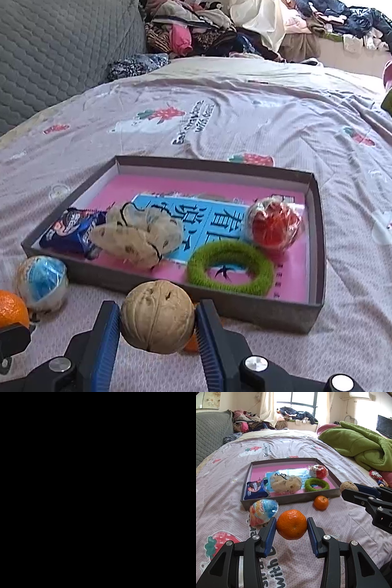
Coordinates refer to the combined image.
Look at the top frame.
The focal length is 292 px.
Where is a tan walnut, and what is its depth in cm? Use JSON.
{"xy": [156, 317], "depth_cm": 10.9}
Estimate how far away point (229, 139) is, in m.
0.51
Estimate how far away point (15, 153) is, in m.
0.59
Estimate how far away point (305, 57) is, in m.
2.00
